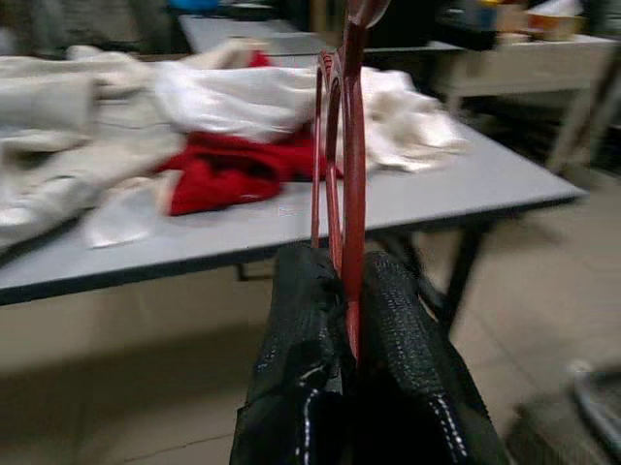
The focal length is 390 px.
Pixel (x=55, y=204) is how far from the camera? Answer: about 30.2 centimeters
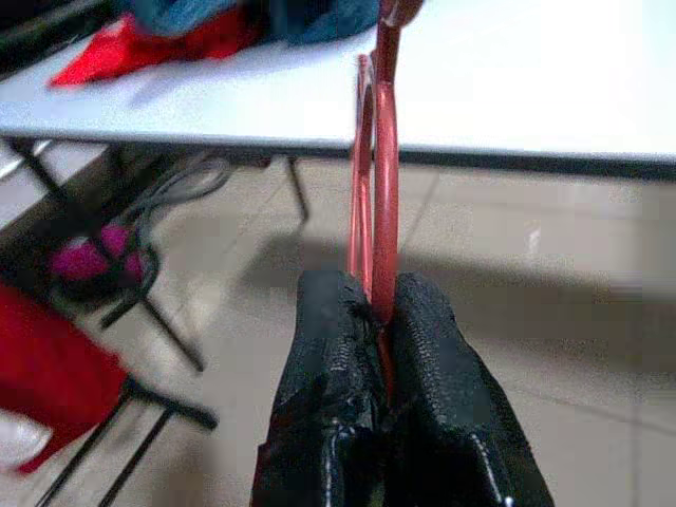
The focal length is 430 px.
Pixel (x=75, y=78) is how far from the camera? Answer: about 53.4 centimeters
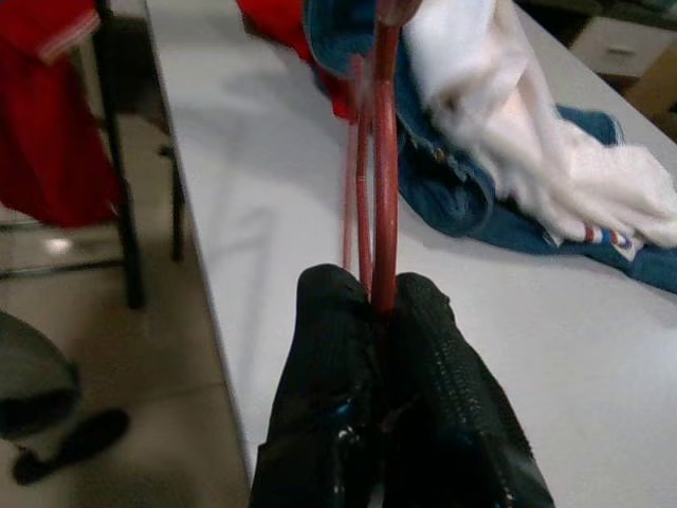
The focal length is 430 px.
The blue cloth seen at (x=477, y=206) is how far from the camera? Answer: about 33.2 centimeters
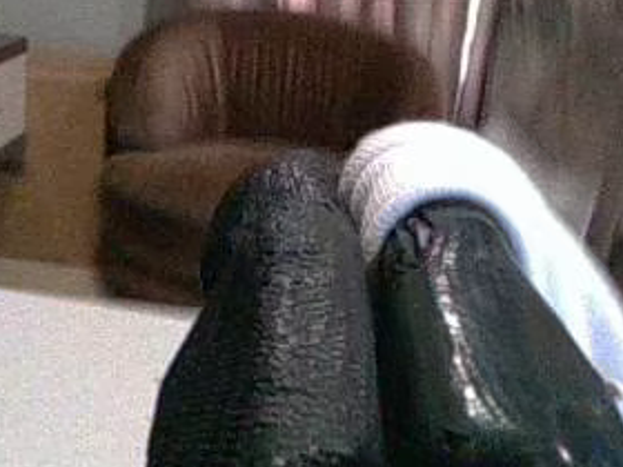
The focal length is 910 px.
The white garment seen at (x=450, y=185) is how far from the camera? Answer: about 8.8 centimeters
